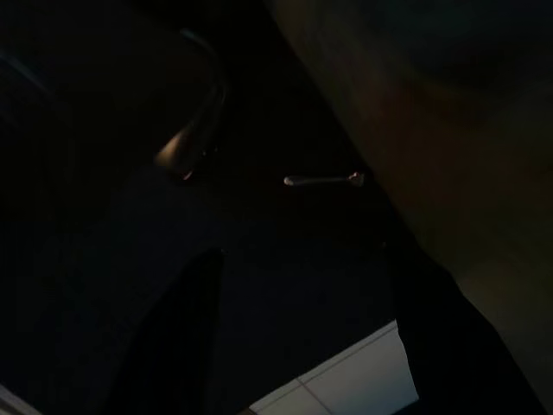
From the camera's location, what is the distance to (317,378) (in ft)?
2.632

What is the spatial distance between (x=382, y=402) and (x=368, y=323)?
0.783 ft

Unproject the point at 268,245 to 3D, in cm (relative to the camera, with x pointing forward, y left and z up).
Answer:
(67.2, 1.6, -8.2)

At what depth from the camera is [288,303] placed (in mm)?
723

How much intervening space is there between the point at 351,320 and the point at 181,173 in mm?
466

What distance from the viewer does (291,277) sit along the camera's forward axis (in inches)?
27.55

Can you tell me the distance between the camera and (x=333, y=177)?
636 mm

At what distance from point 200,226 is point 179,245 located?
57mm

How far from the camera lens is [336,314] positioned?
0.742 m

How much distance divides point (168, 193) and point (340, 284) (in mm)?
381

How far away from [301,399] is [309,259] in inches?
14.75

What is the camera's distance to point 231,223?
0.651 m

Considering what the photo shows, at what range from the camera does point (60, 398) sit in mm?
755

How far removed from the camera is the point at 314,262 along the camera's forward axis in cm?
69.2

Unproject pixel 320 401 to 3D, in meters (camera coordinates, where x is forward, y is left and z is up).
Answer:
(0.828, -0.106, -0.470)

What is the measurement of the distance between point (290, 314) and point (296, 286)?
0.069 m

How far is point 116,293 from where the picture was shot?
68.5 centimetres

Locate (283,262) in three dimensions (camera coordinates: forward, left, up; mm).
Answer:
(686, -14, -116)
